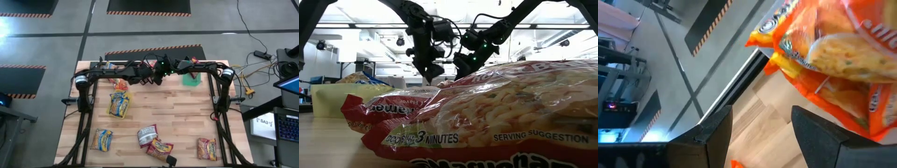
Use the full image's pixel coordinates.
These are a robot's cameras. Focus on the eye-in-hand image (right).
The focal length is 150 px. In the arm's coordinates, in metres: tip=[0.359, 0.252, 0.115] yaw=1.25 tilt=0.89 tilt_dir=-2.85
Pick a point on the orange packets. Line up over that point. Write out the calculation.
Orange packets: pixel (841, 55)
Going straight down, the gripper lands at: (809, 124)
Error right in the image ≈ 0.054 m
Error up in the image ≈ 0.035 m
Image right, in the arm's axes = (cos(yaw), sin(yaw)) = (cos(1.25), sin(1.25)) = (0.315, 0.949)
Image up, in the arm's axes = (-sin(yaw), cos(yaw)) = (-0.949, 0.315)
Move = error right · image right + error up · image up = 0.054 · (0.315, 0.949) + 0.035 · (-0.949, 0.315) = (-0.016, 0.062) m
Target = tip + move = (0.359, 0.252) + (-0.016, 0.062) = (0.343, 0.314) m
Length of the move = √((-0.016)² + 0.062²) = 0.064 m
Already lined up (within 0.02 m)? 0.064 ≥ 0.02, so no
